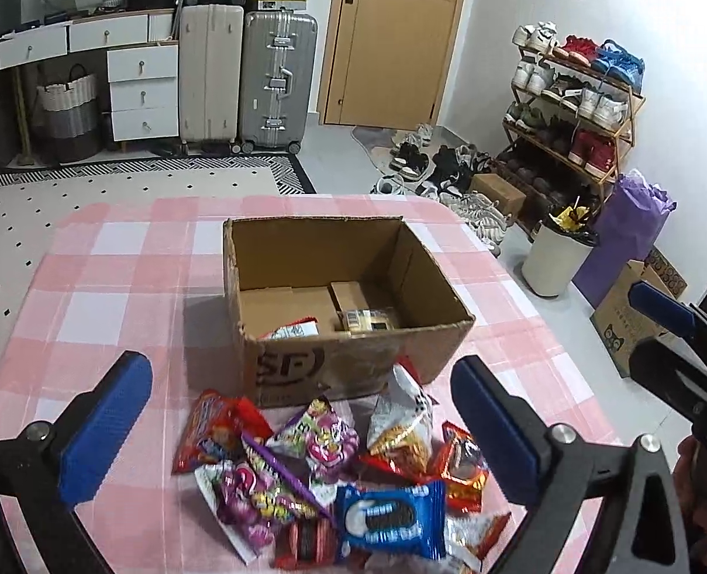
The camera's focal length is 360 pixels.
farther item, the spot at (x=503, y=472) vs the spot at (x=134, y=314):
the spot at (x=134, y=314)
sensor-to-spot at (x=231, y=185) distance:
1929 mm
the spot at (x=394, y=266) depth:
547 mm
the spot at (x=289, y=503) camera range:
271 mm
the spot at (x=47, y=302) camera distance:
397 mm
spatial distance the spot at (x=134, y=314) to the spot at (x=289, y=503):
334 mm
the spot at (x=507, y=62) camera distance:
2410 mm
